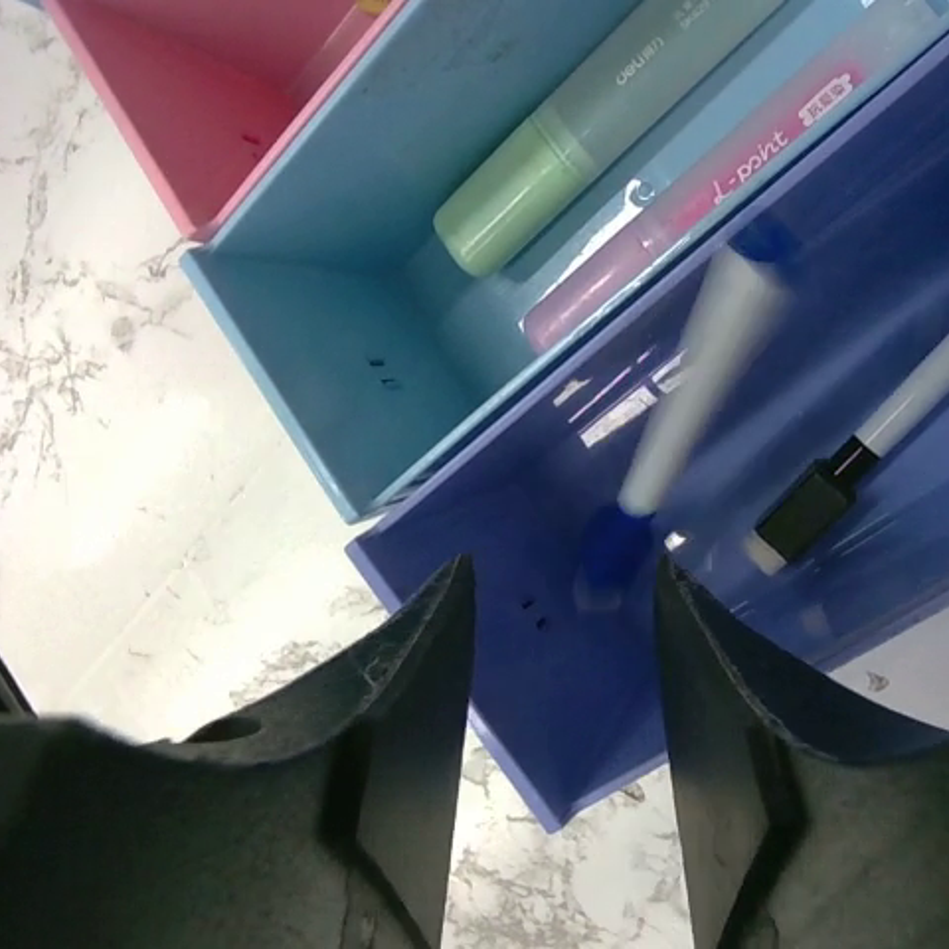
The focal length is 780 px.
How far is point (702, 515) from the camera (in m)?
0.21
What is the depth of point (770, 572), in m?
0.20
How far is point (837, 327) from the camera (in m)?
0.19
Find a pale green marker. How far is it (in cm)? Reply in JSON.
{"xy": [671, 40], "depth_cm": 18.3}
